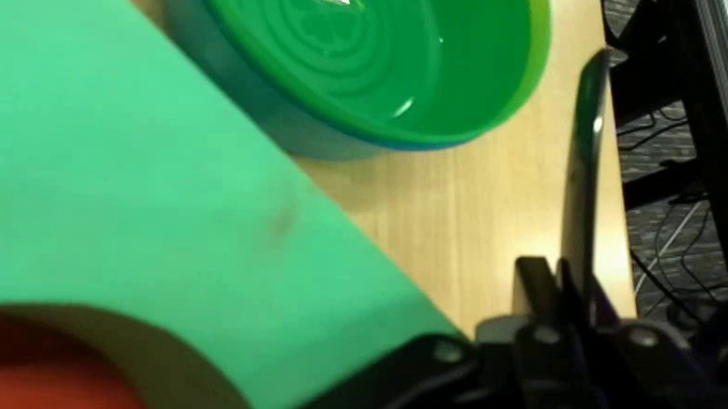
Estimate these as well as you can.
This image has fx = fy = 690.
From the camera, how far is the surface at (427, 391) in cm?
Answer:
Roughly 10.6 cm
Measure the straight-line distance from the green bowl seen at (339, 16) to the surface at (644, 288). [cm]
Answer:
Roughly 184.1 cm
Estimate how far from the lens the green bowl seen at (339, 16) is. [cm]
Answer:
Roughly 24.0 cm
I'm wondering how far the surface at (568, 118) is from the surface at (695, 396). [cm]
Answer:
Roughly 22.4 cm
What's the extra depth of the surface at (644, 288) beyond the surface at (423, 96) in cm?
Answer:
Roughly 163.1 cm
